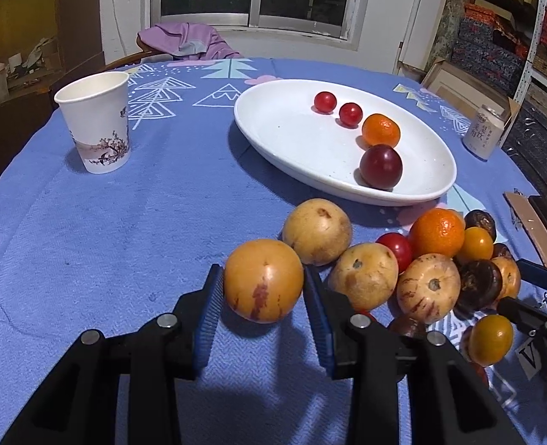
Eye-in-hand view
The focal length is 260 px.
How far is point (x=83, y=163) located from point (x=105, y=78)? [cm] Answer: approximately 8.6 cm
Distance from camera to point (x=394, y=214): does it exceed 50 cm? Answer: nope
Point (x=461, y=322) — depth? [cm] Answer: approximately 15.0 cm
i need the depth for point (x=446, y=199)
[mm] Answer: approximately 248 mm
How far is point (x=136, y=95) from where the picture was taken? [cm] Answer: approximately 33.0 cm
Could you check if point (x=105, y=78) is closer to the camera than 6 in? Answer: nope
